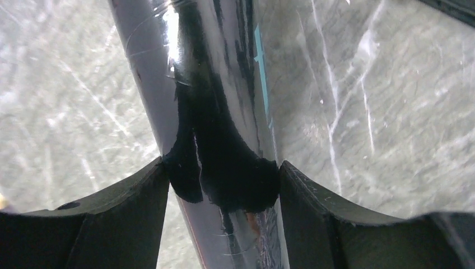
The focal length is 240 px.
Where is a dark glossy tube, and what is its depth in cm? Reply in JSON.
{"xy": [192, 38], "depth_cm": 9.5}
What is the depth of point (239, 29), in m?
0.100
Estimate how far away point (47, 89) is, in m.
0.216
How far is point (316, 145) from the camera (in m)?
0.193
